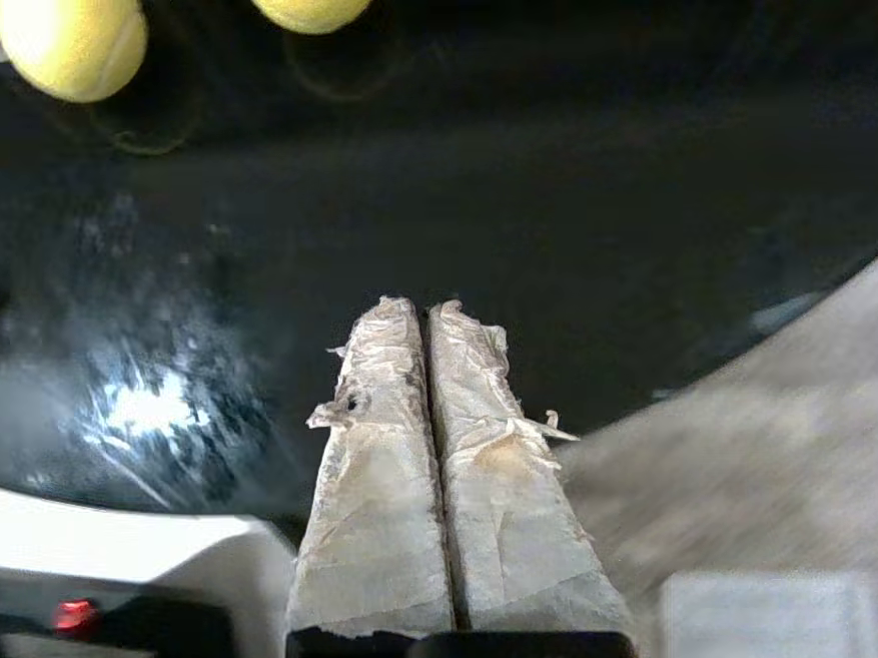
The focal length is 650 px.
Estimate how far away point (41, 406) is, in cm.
34.0
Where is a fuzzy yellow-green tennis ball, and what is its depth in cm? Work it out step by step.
Position in the image: (75, 41)
Edge pixels: (4, 51), (144, 51)
Apparent span = 144 - 4 = 140 px
Physical span ~ 6.5 cm
Distance = focal length * physical span / apparent span = 650 * 6.5 / 140 = 30.2 cm
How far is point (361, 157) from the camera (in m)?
0.323
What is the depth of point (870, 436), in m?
0.619
